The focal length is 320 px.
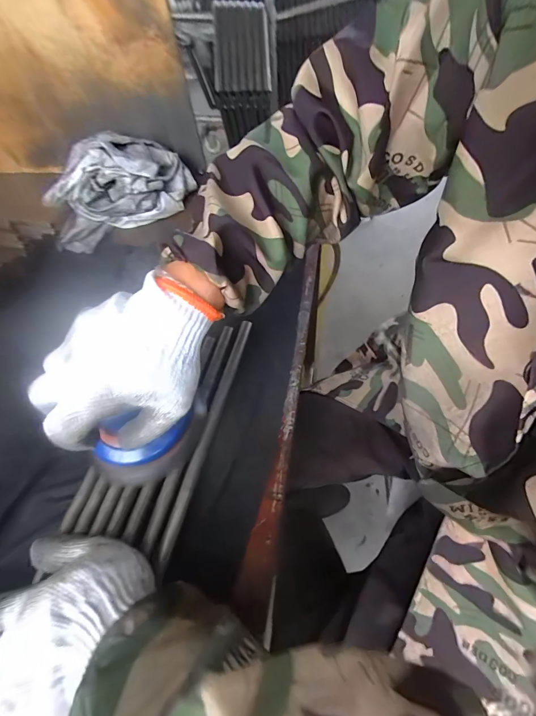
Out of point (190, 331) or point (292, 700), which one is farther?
point (190, 331)

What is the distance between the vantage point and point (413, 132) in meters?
0.24

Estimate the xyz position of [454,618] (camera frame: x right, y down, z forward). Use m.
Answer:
(0.186, 0.259, 0.323)

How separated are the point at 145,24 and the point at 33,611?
69.0 centimetres

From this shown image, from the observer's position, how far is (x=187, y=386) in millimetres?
248

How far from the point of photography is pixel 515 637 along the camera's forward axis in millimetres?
300

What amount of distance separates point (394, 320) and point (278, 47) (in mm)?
1605

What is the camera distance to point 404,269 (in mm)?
1309

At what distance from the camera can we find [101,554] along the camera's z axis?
237mm

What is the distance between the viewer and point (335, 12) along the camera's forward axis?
4.687 ft

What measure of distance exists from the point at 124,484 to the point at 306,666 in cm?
20.6

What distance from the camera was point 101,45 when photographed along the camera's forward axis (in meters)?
0.48

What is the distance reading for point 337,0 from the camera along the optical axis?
1.32 metres

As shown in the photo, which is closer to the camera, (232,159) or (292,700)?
(292,700)

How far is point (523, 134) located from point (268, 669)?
0.970ft

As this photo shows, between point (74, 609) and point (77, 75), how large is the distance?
0.68m

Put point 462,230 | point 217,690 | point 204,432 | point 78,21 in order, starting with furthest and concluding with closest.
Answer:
1. point 78,21
2. point 204,432
3. point 462,230
4. point 217,690

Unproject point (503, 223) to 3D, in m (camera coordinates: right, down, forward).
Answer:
(0.138, -0.078, 0.189)

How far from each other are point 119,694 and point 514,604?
1.129 ft

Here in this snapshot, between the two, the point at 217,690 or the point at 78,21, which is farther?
the point at 78,21

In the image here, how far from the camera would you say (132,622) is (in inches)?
6.83

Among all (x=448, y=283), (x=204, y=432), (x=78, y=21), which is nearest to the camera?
(x=448, y=283)

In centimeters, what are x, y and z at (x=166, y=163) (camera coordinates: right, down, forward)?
(-17.0, -32.7, 54.4)
